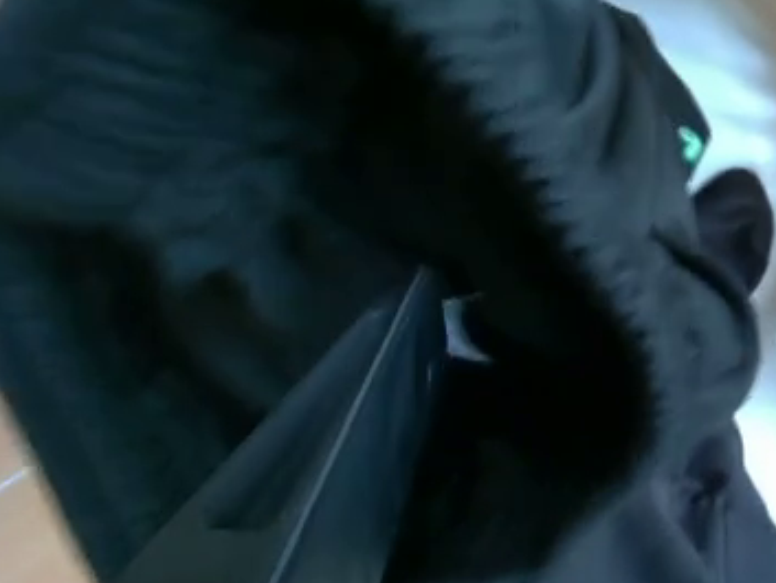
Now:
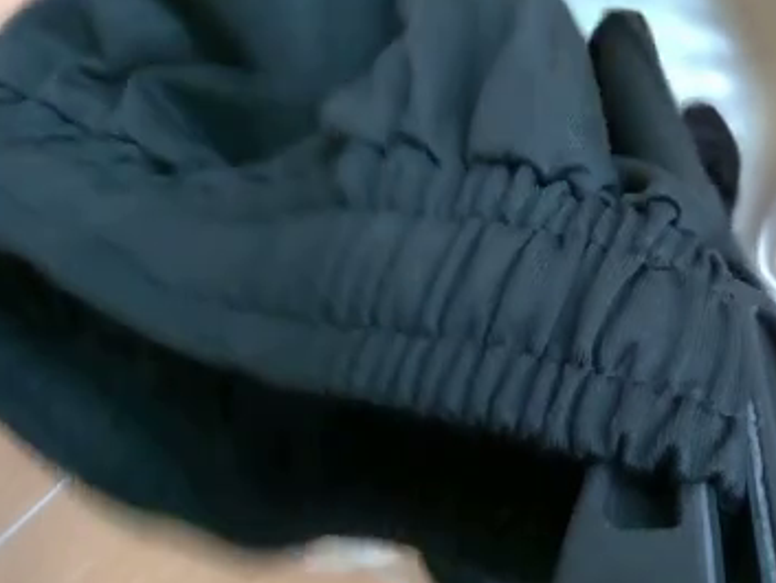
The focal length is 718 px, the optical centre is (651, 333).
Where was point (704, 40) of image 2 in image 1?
[756, 105]
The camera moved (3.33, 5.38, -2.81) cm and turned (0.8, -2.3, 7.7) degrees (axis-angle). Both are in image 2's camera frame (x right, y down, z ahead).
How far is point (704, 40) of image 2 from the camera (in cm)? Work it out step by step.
Same point in image 1: (756, 105)
Lens distortion: small
Without the rotation = (756, 105) rotated by (-0.8, 2.3, -7.7) degrees = (754, 101)
Disparity in y = 101 - 40 = 61 px
Pixels from centre = 101 - 333 = -232 px
Depth = (focal length * move down - pixels from centre * move ahead) / disparity = (718 * 5.38 - (-232) * (-2.81)) / 61 = (3862.84 - 651.92) / 61 = 3210.92 / 61 = 52.6 cm
